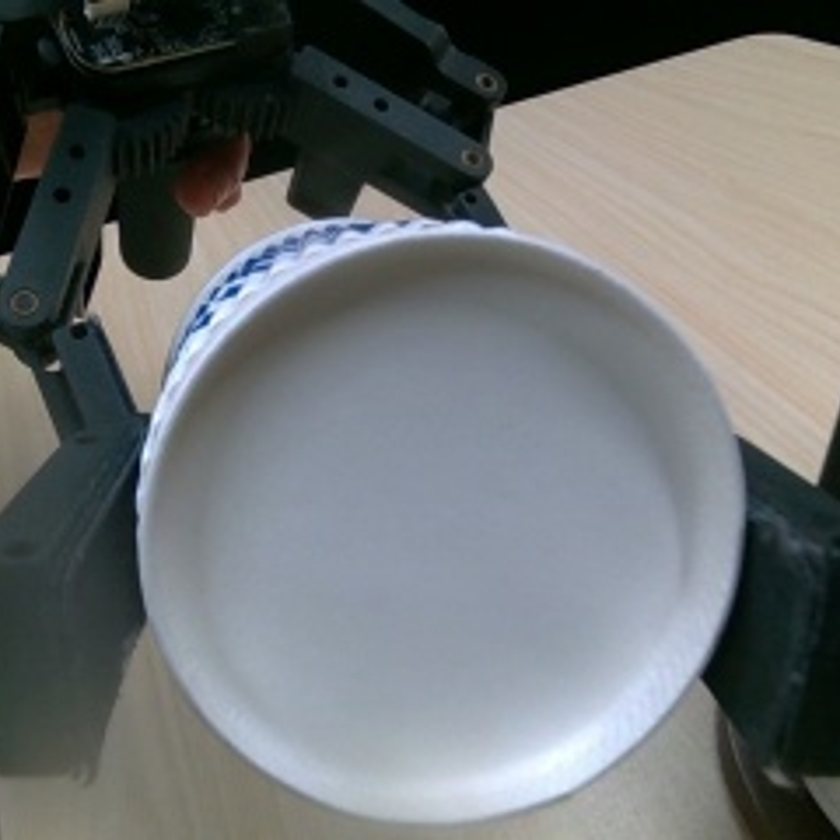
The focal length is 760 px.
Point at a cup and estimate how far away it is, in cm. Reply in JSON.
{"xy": [439, 540], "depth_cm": 7.8}
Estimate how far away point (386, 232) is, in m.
0.074
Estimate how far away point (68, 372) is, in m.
0.130
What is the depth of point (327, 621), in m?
0.078
